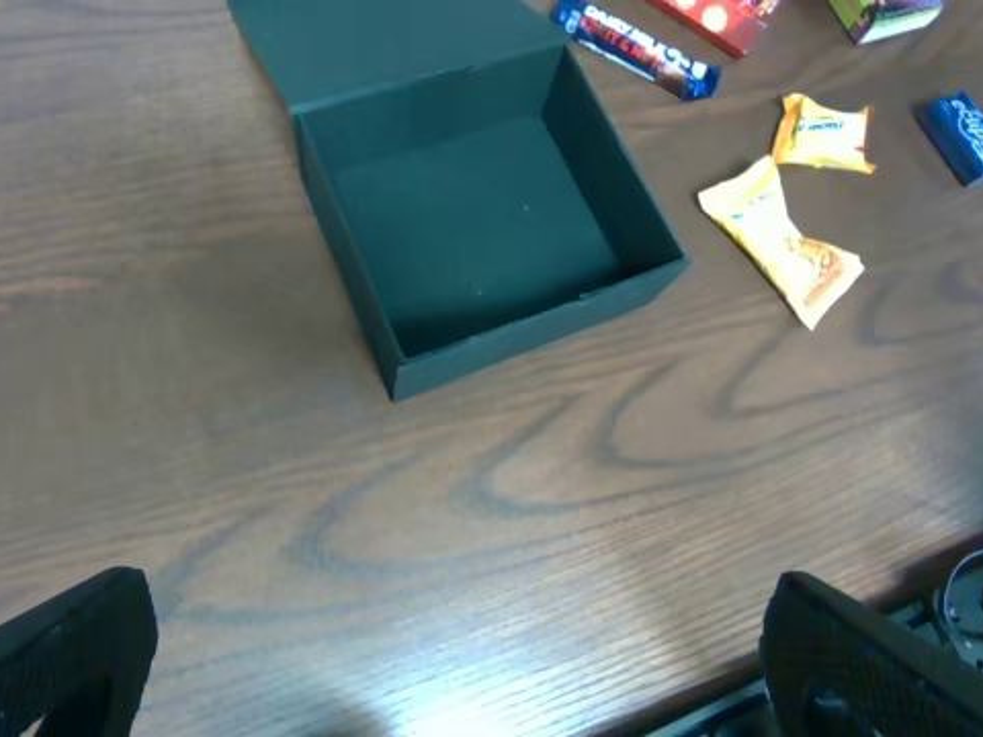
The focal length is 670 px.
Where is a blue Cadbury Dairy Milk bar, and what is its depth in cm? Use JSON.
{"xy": [601, 31], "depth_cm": 53.6}
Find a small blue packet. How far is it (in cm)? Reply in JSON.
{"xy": [973, 150], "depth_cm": 54.5}
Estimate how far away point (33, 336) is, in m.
0.43
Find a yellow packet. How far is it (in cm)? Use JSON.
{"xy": [820, 134], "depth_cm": 53.0}
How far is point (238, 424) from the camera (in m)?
0.43
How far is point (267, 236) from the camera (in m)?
0.47
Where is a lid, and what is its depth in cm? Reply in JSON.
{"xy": [336, 48], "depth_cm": 45.3}
